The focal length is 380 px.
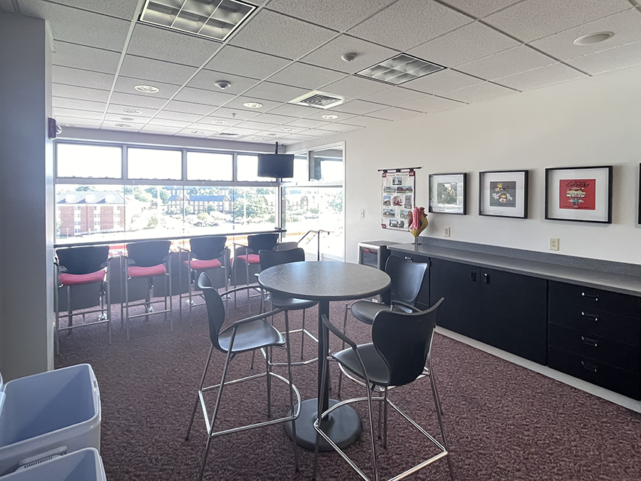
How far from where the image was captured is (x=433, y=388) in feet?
6.93

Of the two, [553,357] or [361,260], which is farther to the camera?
[361,260]

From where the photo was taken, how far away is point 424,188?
16.2 ft

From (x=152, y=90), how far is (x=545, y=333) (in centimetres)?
428

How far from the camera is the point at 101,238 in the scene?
463 cm

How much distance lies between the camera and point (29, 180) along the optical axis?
7.53ft

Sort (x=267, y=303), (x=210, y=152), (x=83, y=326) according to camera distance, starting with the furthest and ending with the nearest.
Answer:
(x=210, y=152) → (x=267, y=303) → (x=83, y=326)

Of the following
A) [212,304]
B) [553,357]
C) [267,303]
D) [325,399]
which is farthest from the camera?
[267,303]

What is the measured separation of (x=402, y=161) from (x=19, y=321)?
4482mm

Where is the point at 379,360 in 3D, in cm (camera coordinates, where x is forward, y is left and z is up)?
(216, -33, -68)

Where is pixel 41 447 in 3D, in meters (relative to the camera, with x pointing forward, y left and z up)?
(1.33, 1.01, -0.75)

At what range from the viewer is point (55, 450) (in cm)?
135

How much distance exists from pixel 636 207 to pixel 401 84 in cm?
220

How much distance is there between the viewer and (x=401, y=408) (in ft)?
8.99

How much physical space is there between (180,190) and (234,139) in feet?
4.55

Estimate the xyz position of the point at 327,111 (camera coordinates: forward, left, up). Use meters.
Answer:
(4.76, -0.08, 1.62)

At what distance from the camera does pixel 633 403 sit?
9.34 ft

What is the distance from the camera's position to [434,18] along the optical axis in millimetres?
2307

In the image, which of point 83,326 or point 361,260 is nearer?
point 83,326

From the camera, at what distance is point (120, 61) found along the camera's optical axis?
2944mm

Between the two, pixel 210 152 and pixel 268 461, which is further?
pixel 210 152

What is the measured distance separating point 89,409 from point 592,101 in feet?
14.1

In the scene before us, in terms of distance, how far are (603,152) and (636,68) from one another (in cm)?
67
